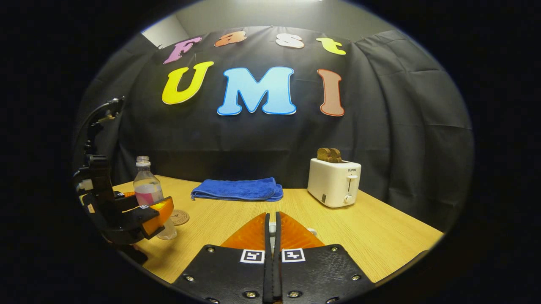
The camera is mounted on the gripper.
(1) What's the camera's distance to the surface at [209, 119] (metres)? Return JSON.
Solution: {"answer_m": 0.557}
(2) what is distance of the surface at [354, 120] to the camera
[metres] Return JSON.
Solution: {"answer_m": 0.602}
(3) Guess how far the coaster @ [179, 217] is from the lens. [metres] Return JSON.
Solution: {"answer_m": 0.270}
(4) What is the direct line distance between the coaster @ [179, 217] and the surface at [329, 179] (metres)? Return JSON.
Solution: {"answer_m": 0.465}
